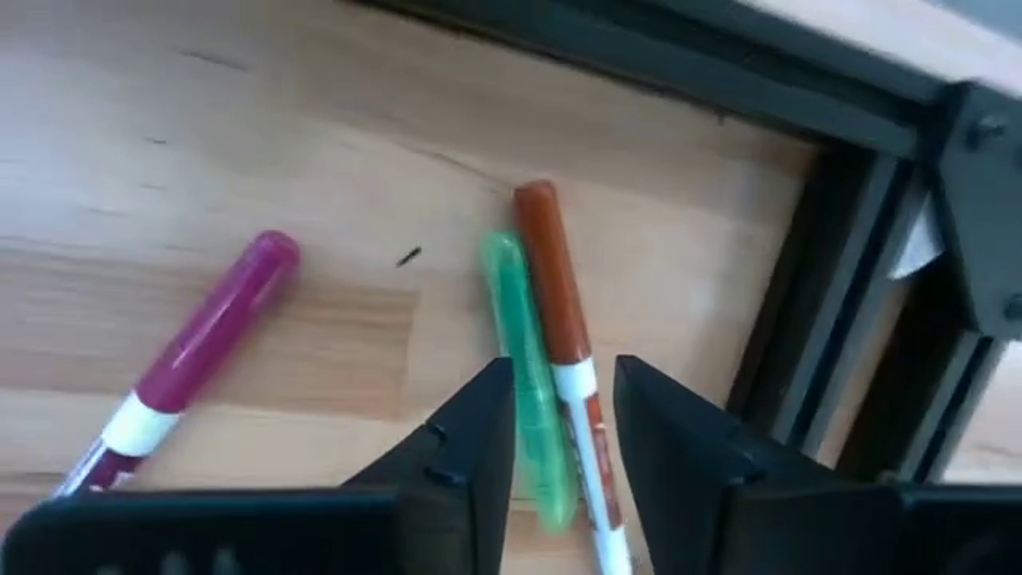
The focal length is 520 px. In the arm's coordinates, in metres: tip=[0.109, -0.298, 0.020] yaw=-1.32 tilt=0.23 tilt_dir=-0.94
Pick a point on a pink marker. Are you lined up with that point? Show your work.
Pink marker: pixel (147, 416)
Spot straight below the gripper: (535, 332)
Gap right in the image ~ -0.091 m
Gap up in the image ~ -0.011 m
Image right, in the arm's axes = (cos(yaw), sin(yaw)) = (cos(-1.32), sin(-1.32)) = (0.248, -0.969)
Image up, in the arm's axes = (-sin(yaw), cos(yaw)) = (0.969, 0.248)
Move = gap right * image right + gap up * image up = -0.091 * (0.248, -0.969) + (-0.011) * (0.969, 0.248) = (-0.033, 0.085) m
Target = tip + move = (0.109, -0.298) + (-0.033, 0.085) = (0.076, -0.213) m
Length of the move = sqrt((-0.033)**2 + 0.085**2) = 0.091 m
Lined up (within 0.02 m)? 0.091 >= 0.02, so no
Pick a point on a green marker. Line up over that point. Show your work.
Green marker: pixel (545, 452)
Spot straight below the gripper: (535, 332)
Gap right in the image ~ 0.004 m
Gap up in the image ~ -0.037 m
Image right, in the arm's axes = (cos(yaw), sin(yaw)) = (cos(-1.32), sin(-1.32)) = (0.248, -0.969)
Image up, in the arm's axes = (-sin(yaw), cos(yaw)) = (0.969, 0.248)
Move = gap right * image right + gap up * image up = 0.004 * (0.248, -0.969) + (-0.037) * (0.969, 0.248) = (-0.035, -0.013) m
Target = tip + move = (0.109, -0.298) + (-0.035, -0.013) = (0.074, -0.311) m
Length of the move = sqrt((-0.035)**2 + (-0.013)**2) = 0.037 m
Lined up already (within 0.02 m)? 0.037 >= 0.02, so no
